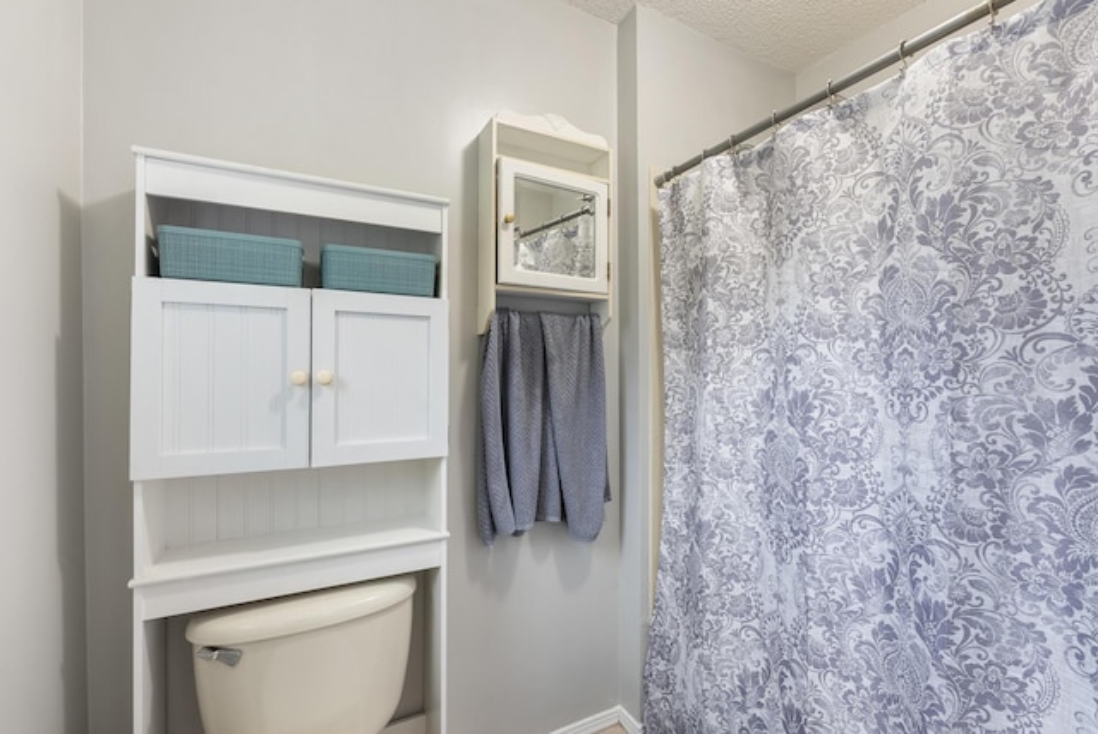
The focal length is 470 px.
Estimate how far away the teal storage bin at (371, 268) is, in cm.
111.4
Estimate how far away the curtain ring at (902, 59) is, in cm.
95.3
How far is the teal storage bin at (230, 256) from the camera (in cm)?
97.6
